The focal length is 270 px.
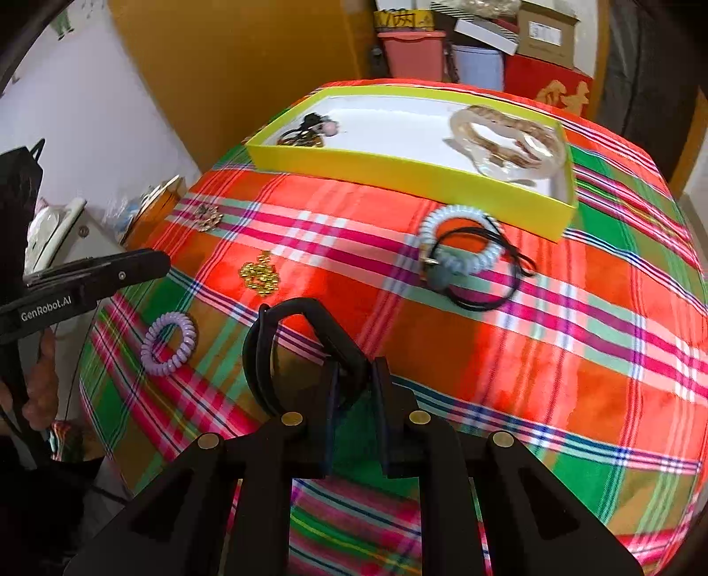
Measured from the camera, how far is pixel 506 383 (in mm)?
112

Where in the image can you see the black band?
[283, 349]

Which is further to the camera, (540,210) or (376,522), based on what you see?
(540,210)

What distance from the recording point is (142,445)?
0.418 ft

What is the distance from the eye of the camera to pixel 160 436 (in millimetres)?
130

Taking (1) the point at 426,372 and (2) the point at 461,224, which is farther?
(2) the point at 461,224

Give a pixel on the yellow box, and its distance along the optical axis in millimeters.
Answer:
(398, 170), 170 millimeters

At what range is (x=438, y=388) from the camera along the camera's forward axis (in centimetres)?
11.9

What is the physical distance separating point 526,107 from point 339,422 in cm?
41.5

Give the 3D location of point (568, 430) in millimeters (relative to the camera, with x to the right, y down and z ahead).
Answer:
(107, 66, 91)

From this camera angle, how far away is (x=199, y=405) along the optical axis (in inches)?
5.40

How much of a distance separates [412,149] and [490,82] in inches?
34.85

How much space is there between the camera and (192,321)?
170 millimetres

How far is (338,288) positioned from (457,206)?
95 millimetres

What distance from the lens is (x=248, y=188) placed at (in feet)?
0.77

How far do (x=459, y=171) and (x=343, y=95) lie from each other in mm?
232

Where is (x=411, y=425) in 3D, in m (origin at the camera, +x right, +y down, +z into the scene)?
(0.018, 0.038, 0.073)

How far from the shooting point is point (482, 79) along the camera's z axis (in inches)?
25.50
